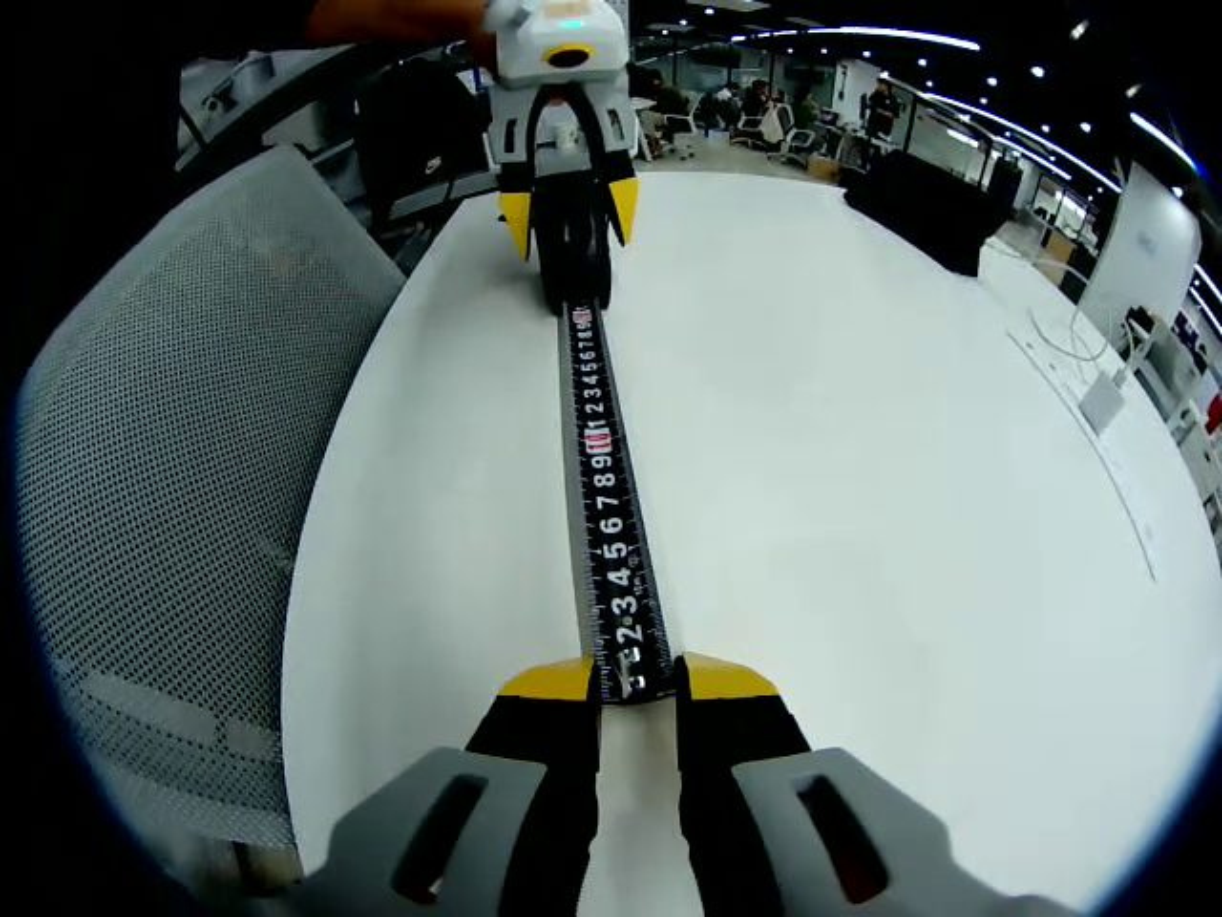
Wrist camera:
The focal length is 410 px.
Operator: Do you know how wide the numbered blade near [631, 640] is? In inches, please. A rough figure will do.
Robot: Approx. 1 inch.
